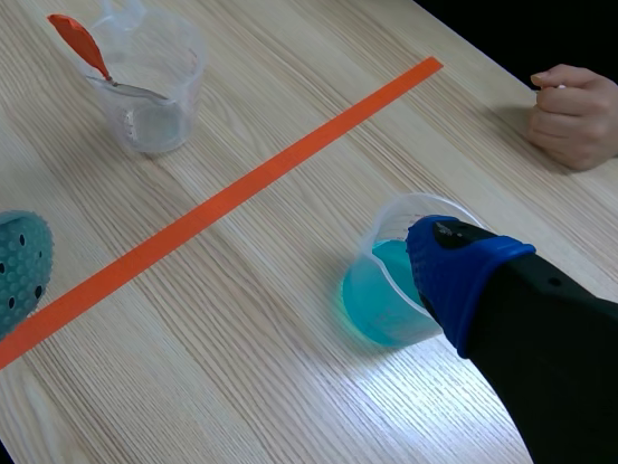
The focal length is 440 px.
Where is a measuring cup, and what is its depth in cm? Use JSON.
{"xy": [151, 47], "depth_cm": 38.1}
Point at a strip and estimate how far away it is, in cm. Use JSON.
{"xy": [151, 251], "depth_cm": 34.7}
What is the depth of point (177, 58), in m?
0.384
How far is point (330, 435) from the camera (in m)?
0.303
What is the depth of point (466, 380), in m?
0.336
